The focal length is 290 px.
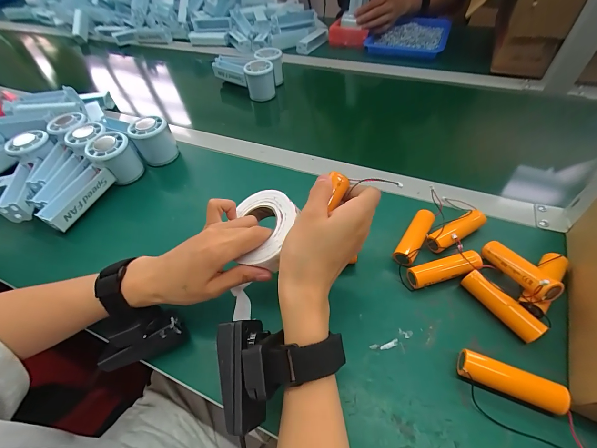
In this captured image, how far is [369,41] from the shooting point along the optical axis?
0.681 metres

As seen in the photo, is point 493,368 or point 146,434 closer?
point 493,368

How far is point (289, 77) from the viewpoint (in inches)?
28.94

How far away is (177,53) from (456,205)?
0.833 metres

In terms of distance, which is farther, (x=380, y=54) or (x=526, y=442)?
(x=380, y=54)

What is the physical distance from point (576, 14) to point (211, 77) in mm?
877

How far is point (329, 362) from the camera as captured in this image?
193 millimetres

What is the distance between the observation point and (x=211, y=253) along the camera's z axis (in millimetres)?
235

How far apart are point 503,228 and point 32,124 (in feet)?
2.333

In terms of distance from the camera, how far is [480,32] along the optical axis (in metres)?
0.659

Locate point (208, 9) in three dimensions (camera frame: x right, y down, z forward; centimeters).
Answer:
(-24.4, -58.3, 77.6)

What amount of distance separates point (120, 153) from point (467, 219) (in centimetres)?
46.2

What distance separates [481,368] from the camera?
9.14 inches

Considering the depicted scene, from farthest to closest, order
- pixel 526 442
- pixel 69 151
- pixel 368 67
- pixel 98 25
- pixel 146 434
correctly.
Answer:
pixel 98 25 → pixel 368 67 → pixel 69 151 → pixel 146 434 → pixel 526 442

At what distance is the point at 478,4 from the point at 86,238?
749mm

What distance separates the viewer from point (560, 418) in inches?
8.66

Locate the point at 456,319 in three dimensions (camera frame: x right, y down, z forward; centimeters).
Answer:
(15.4, 9.3, 27.8)

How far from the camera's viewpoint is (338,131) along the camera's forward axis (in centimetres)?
100.4

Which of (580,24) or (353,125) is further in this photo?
(353,125)

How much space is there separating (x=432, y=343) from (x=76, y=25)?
1.207 m

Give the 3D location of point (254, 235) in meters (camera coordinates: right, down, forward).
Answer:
(-0.038, 0.010, 0.250)

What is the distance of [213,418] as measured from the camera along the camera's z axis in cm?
37.7

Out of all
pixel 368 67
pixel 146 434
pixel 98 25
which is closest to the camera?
pixel 146 434
